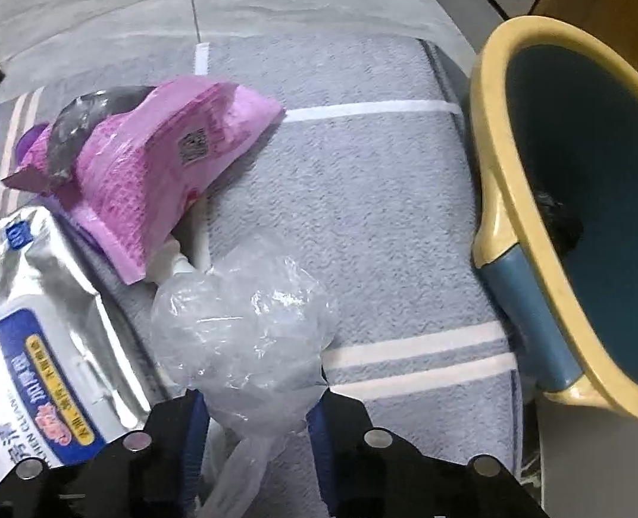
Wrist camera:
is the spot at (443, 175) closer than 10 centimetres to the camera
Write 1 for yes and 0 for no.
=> 0
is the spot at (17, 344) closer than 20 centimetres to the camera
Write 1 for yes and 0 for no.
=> 1
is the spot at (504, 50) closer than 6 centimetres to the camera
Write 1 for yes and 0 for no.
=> 0
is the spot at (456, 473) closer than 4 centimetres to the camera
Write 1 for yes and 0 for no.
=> 0
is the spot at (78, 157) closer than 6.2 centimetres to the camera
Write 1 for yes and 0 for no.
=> 0
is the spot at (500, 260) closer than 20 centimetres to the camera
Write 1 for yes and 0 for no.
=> 1
